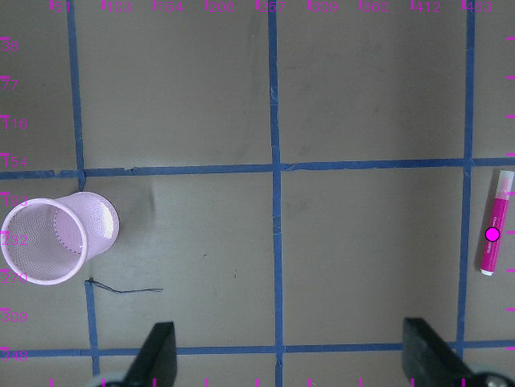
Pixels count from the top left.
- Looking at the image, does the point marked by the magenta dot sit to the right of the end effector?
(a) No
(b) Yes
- b
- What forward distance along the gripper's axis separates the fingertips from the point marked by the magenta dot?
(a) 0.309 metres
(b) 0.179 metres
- a
